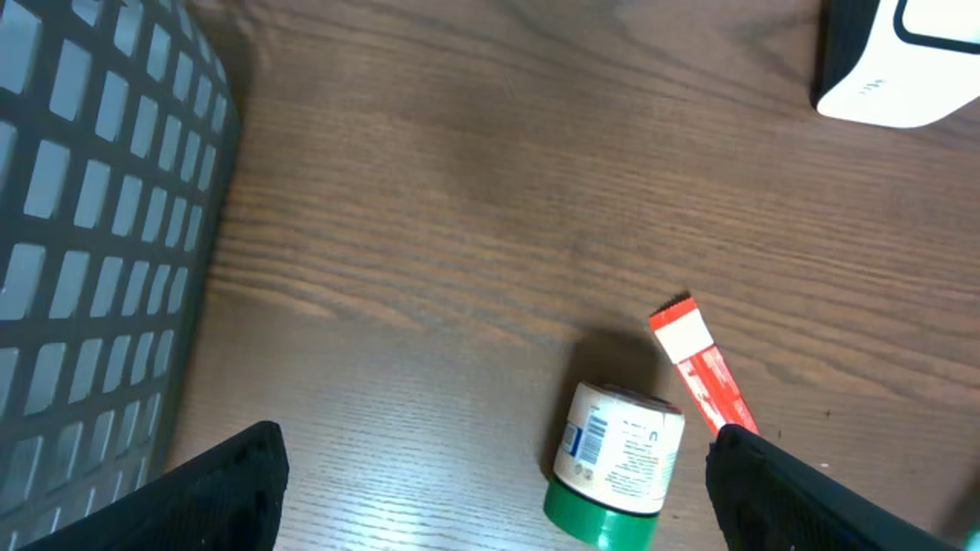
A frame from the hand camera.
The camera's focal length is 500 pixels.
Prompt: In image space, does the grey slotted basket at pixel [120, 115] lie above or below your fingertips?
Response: above

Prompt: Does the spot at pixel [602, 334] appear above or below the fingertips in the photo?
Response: above

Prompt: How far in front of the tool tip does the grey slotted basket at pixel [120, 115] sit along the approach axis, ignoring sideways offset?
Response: 139 millimetres

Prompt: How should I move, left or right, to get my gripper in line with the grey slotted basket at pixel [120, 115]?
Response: left

